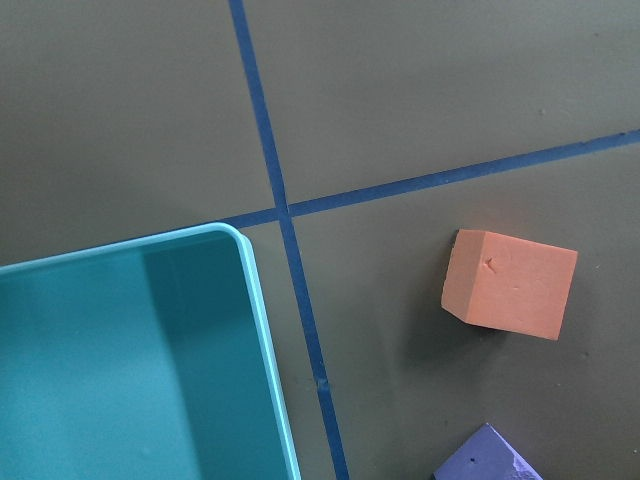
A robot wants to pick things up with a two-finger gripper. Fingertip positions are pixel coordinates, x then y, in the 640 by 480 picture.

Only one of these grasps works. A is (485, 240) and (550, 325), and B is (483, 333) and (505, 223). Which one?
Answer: B

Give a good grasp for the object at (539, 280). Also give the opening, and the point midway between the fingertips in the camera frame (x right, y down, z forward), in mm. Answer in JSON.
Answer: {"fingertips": [[486, 331], [512, 226]], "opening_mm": 76, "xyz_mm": [126, 26, 329]}

